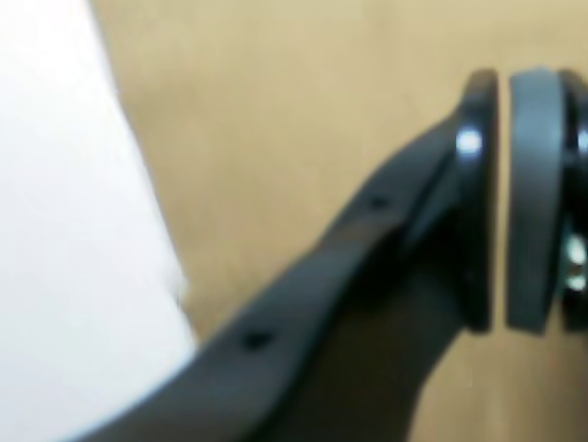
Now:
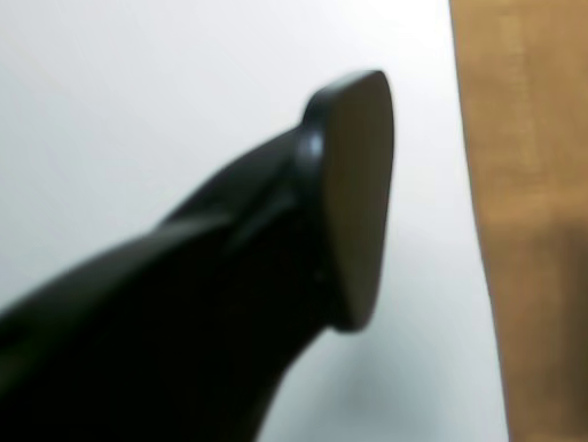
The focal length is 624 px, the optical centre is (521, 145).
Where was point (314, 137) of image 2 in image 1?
moved
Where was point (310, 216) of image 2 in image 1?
on the gripper
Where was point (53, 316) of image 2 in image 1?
on the gripper
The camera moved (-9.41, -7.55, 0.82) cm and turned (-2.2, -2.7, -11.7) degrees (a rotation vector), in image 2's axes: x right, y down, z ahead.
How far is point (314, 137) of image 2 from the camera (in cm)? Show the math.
In image 1: it moved, so can't triangulate
Depth ≈ 8.5 cm
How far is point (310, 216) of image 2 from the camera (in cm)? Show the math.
In image 1: it moves with the camera, so can't triangulate
Depth ≈ 8.5 cm
